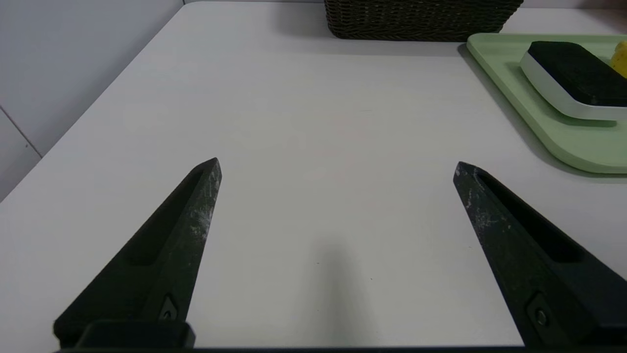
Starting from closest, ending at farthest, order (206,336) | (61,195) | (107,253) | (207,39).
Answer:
(206,336), (107,253), (61,195), (207,39)

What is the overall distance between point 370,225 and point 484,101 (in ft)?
0.69

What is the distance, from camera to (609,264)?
0.19 m

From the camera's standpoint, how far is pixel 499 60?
0.39 metres

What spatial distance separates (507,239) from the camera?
3.46 inches

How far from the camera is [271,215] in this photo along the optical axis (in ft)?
0.71

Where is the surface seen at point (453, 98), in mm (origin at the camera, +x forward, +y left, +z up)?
(329, -147, 84)

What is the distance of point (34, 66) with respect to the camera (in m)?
0.26

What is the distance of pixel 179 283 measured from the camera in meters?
0.08

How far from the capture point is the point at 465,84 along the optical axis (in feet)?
1.15

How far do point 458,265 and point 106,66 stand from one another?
0.41 metres

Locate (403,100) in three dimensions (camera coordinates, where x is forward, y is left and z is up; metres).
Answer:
(0.325, -0.094, 0.081)

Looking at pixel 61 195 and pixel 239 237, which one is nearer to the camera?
pixel 239 237

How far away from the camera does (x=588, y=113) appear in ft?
0.92

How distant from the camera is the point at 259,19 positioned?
48.6 cm

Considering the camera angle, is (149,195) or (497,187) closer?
(497,187)

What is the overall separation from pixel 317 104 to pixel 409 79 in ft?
0.39

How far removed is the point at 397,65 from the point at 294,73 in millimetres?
125

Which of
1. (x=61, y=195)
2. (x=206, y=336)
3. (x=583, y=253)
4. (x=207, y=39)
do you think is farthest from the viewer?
(x=207, y=39)

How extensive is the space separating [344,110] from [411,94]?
80mm

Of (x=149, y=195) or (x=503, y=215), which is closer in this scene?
(x=503, y=215)

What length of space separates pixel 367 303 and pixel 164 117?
0.807ft

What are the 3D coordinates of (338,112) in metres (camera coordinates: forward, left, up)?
(0.307, -0.025, 0.065)
